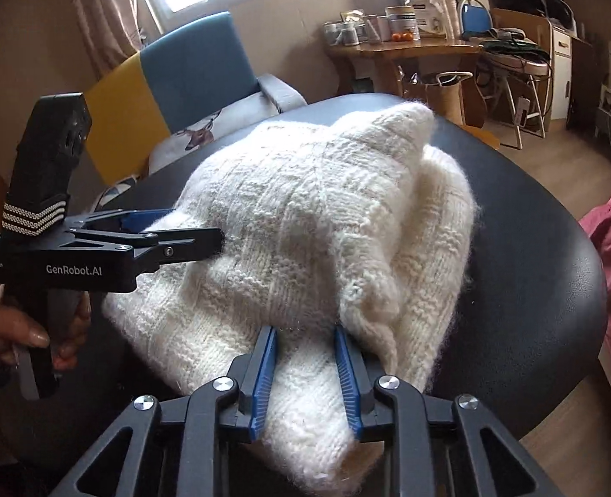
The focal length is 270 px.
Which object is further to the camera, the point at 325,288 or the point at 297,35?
the point at 297,35

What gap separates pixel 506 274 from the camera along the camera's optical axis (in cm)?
14.7

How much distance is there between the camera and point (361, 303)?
99 millimetres

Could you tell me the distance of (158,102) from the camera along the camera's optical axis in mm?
796

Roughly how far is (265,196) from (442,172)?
104 mm

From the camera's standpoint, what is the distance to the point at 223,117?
75.8cm

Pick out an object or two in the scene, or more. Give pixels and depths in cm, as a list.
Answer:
- cluttered wooden desk [399, 50]: 65.7 cm
- table [529, 283]: 13.5 cm
- sweater [312, 218]: 12.7 cm

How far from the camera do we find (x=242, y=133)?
45.1cm

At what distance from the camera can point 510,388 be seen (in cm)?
10.0

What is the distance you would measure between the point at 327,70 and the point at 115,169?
3.498 feet

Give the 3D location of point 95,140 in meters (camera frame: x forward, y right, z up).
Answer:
(0.788, -0.868, 0.458)

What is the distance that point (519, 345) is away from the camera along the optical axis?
114 mm

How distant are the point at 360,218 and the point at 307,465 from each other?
0.105 meters

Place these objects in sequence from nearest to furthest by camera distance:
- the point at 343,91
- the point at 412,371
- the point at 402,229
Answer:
the point at 412,371, the point at 402,229, the point at 343,91

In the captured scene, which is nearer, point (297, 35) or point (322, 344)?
point (322, 344)

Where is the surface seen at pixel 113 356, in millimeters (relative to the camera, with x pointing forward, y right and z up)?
(193, -186, -102)

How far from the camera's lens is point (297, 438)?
0.084 meters
